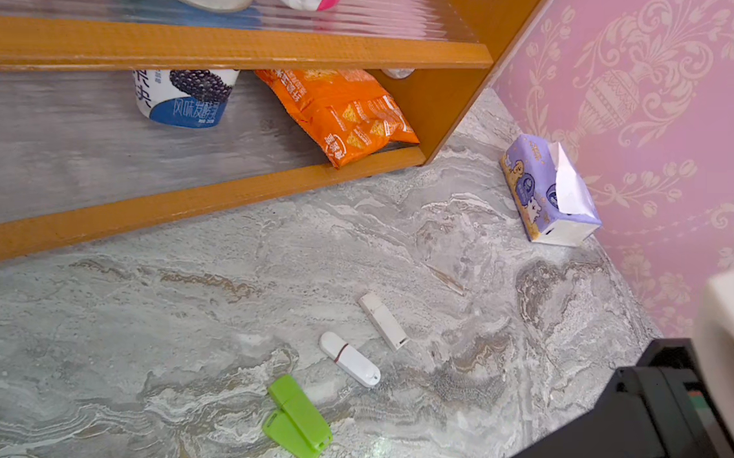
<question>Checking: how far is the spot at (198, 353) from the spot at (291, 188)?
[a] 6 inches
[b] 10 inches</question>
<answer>[a]</answer>
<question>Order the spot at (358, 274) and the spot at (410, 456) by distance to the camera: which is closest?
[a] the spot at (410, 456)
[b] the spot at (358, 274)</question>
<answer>[a]</answer>
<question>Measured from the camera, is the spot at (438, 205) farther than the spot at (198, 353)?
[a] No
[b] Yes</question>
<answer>[b]</answer>
